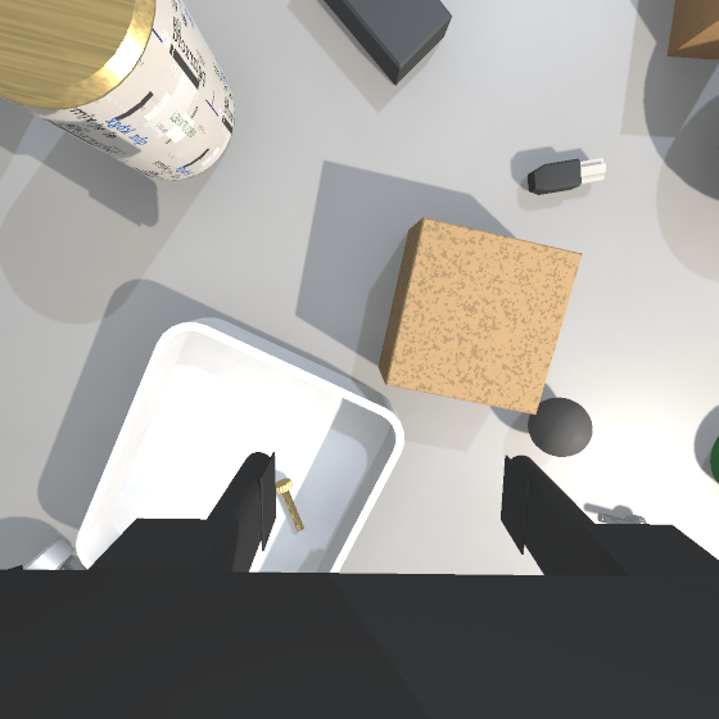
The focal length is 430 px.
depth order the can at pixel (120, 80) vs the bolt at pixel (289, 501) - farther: bolt
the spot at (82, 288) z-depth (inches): 10.1
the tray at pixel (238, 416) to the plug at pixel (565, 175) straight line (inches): 9.4
